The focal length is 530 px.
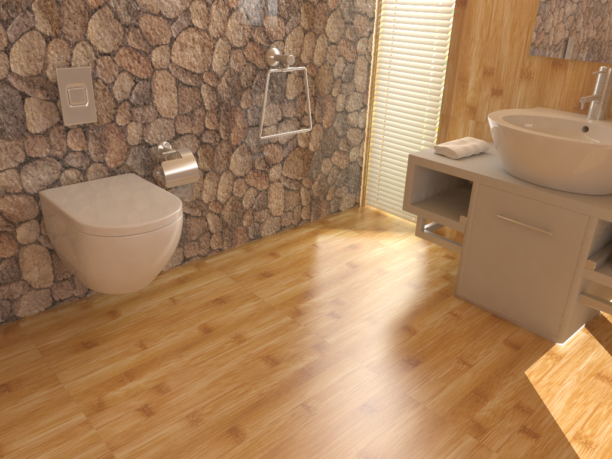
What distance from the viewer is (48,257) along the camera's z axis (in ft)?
6.69

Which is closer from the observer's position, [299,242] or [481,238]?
[481,238]

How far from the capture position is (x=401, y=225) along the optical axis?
10.0 ft

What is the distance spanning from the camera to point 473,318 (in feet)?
7.16

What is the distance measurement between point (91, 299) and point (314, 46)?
5.12 feet

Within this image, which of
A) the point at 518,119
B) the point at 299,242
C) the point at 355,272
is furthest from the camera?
the point at 299,242

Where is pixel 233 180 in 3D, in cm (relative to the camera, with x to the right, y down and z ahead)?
(-35, -23, 253)

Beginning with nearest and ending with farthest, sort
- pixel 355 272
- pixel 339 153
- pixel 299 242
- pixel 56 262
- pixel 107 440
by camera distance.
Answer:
pixel 107 440
pixel 56 262
pixel 355 272
pixel 299 242
pixel 339 153

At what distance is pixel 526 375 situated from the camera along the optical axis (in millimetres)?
1862

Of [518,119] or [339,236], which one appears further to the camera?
[339,236]

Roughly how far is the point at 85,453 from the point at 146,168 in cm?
113

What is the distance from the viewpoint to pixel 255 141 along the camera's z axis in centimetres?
254

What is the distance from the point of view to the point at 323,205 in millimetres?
3032

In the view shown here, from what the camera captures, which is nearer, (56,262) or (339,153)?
(56,262)

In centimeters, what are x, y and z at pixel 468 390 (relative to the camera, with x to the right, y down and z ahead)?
(55, 54, 178)

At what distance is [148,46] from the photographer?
6.68 ft

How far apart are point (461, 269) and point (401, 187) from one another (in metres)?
0.87

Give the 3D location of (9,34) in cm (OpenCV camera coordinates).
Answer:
(-96, -63, 171)

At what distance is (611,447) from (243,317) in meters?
1.32

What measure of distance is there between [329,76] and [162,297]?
4.55ft

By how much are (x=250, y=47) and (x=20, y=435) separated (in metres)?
1.73

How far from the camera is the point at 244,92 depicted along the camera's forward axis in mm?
2410

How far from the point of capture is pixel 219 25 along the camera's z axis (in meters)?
2.22
